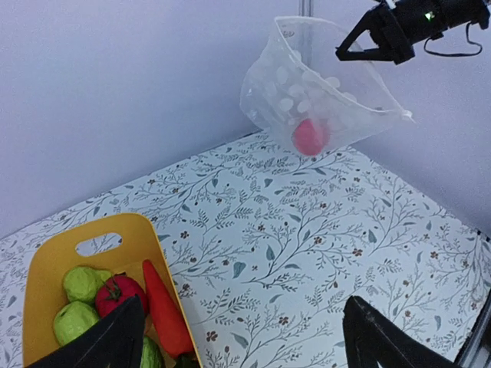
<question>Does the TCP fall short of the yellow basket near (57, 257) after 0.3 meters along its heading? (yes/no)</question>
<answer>no</answer>
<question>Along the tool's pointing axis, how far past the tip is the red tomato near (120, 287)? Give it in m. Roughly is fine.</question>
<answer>0.16 meters</answer>
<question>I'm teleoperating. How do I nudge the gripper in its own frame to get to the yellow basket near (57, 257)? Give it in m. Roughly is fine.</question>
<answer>left: 0.29 meters; down: 0.16 meters; forward: 0.18 meters</answer>
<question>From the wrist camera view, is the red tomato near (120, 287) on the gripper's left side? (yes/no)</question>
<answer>yes</answer>
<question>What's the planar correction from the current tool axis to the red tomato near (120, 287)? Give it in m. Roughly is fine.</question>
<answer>left: 0.17 meters; down: 0.18 meters</answer>
